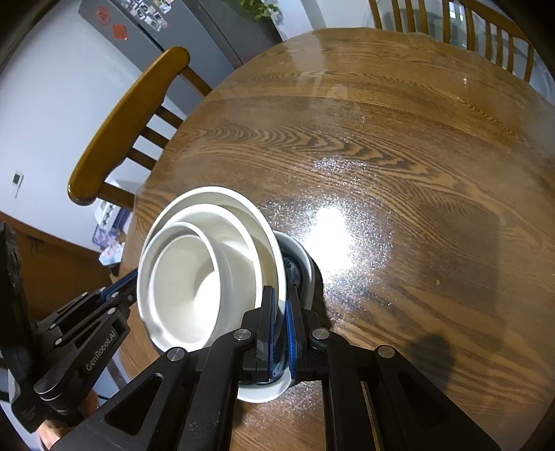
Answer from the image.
Question: Depth of the point at (x=165, y=294) from the viewer?
Answer: Approx. 14.3 centimeters

Question: Depth of the point at (x=210, y=67) from the viewer?
Answer: Approx. 85.0 centimeters

Question: Depth of the point at (x=330, y=354) from the viewer?
Answer: Approx. 6.7 centimeters

Question: Depth of the point at (x=409, y=322) from the viewer?
Answer: Approx. 13.4 centimeters

Question: Depth of the point at (x=179, y=102) from the viewer?
Answer: Approx. 130.3 centimeters

Question: Depth of the point at (x=271, y=117) from the viewer?
Answer: Approx. 25.8 centimeters

Question: What is the depth value of the point at (x=315, y=255)?
Answer: Approx. 18.1 centimeters

Question: what is distance between the point at (x=179, y=102) and the point at (x=210, y=67)
Answer: Approx. 61.9 centimeters

